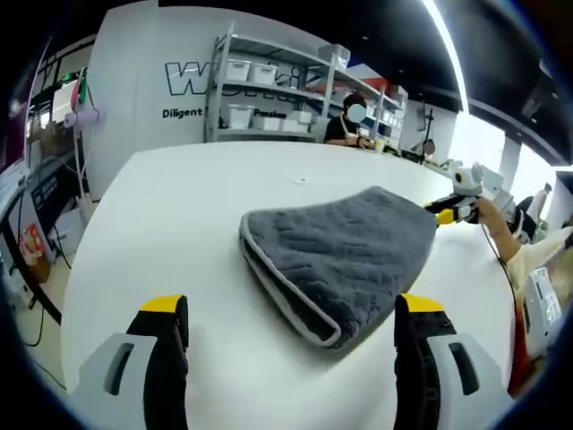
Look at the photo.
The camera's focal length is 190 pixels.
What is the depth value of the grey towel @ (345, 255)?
18.6 centimeters
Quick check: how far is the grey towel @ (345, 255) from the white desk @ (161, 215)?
27.5 centimeters
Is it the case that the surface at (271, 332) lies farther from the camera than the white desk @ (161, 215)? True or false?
false
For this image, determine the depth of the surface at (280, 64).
225.9 centimeters
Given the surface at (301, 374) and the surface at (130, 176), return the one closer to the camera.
the surface at (301, 374)
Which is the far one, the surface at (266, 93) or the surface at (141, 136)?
the surface at (266, 93)
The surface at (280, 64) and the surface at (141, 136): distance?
225.7 centimeters
